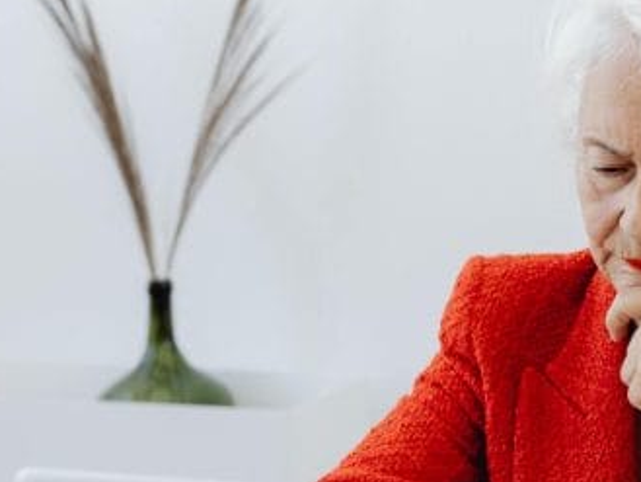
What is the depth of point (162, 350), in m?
2.65
